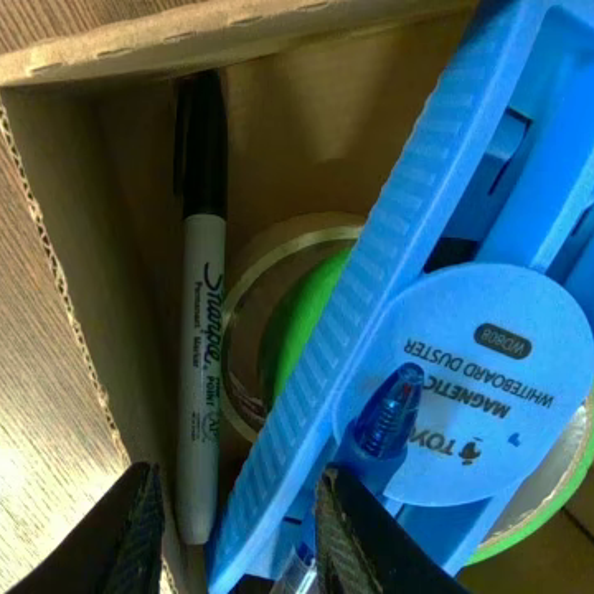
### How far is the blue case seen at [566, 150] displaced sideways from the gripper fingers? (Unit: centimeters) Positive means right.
+6

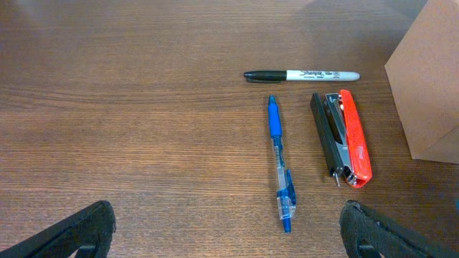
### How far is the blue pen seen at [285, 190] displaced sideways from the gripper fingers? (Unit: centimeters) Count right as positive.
+5

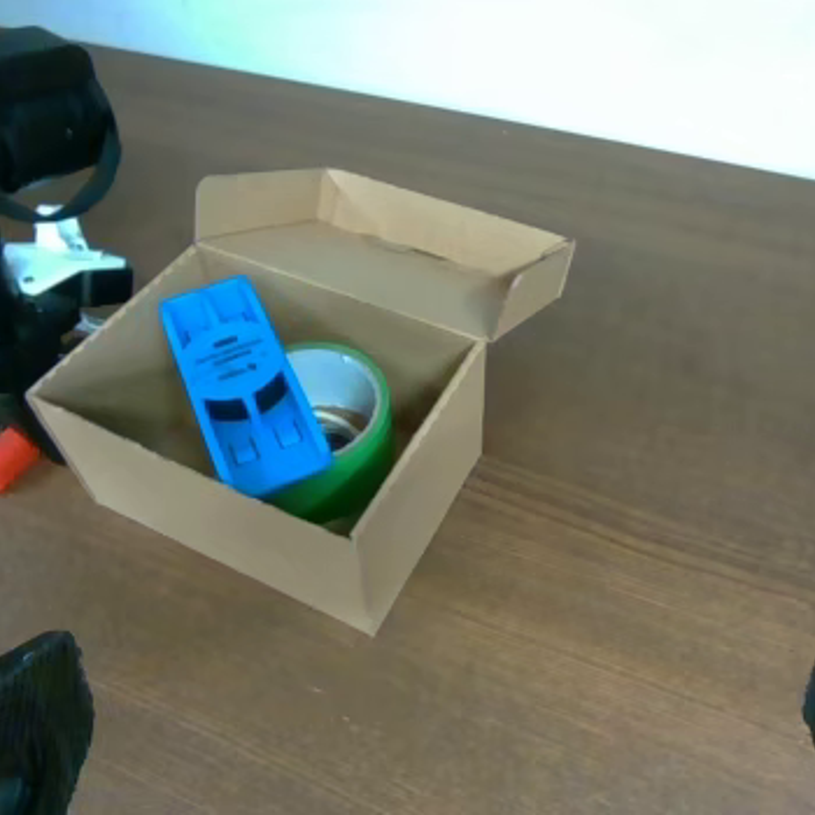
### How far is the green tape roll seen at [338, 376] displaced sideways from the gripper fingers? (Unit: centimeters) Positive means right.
-7

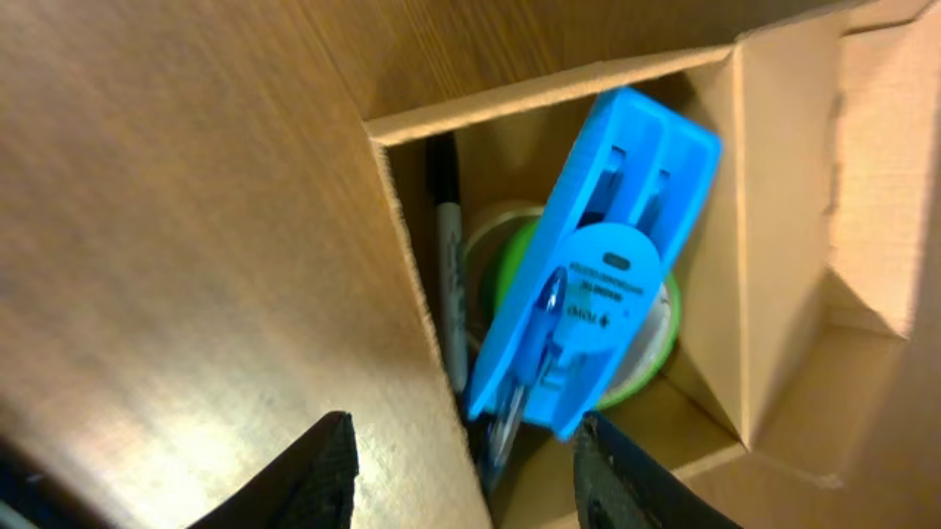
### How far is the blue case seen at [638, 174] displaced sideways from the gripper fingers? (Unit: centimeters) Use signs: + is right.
+6

